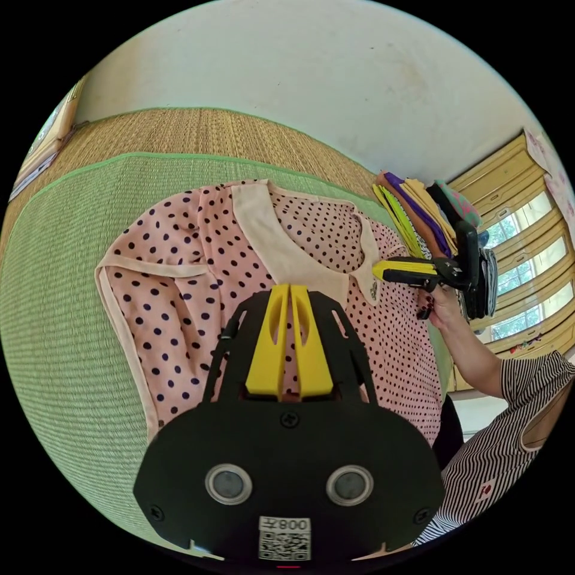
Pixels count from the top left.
Seen from the camera, the point at column 379, row 224 lies at a depth of 37.2 cm.
The point at column 297, row 182 and the point at column 388, row 158 are 66.9 cm apart.
The distance separating the point at column 370, row 169 and the point at column 379, row 224 is roughly 50.5 cm.
The distance from the point at column 218, row 198 to the point at column 373, row 206 is 46.7 cm.
Of the point at column 254, row 167 and the point at column 218, row 198, the more remote from the camera is the point at column 254, row 167.
